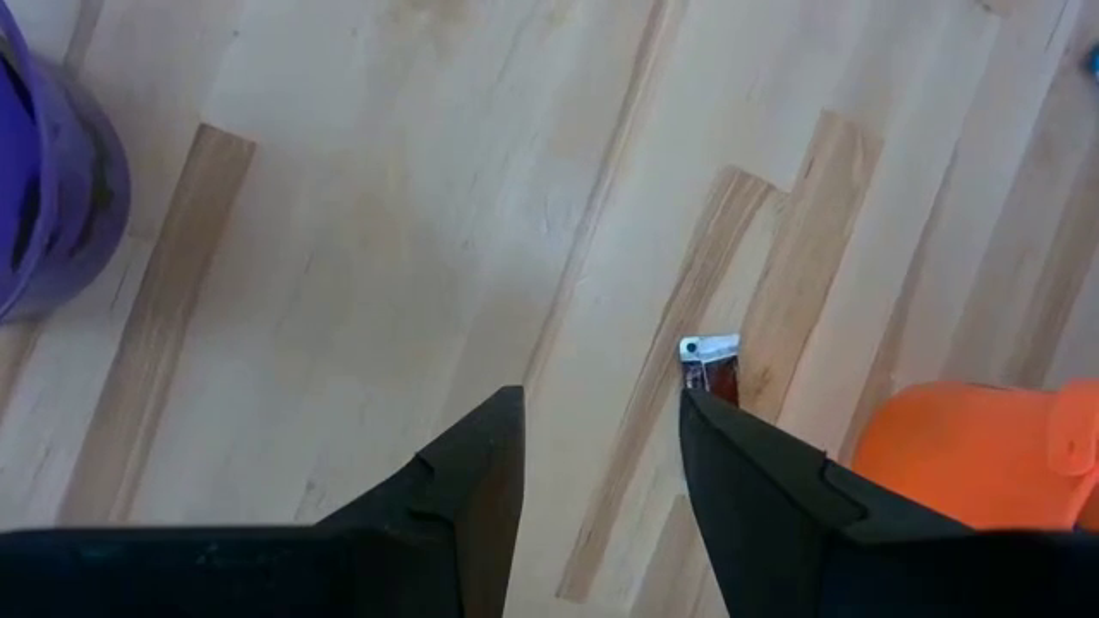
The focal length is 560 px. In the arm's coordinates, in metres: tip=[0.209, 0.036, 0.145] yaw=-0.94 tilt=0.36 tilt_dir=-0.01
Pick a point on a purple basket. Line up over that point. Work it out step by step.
Purple basket: at (62, 157)
Going straight down, the gripper lands at: (505, 334)
Error right in the image ≈ -0.140 m
Error up in the image ≈ 0.063 m
Image right, in the arm's axes = (cos(yaw), sin(yaw)) = (cos(-0.94), sin(-0.94)) = (0.590, -0.808)
Image up, in the arm's axes = (-sin(yaw), cos(yaw)) = (0.808, 0.590)
Move = error right * image right + error up * image up = -0.140 * (0.590, -0.808) + 0.063 * (0.808, 0.590) = (-0.032, 0.150) m
Goal = tip + move = (0.209, 0.036) + (-0.032, 0.150) = (0.177, 0.186) m
Length of the move = sqrt((-0.032)^2 + 0.150^2) = 0.153 m
Lined up to begin with (within 0.02 m)? 0.153 >= 0.02, so no
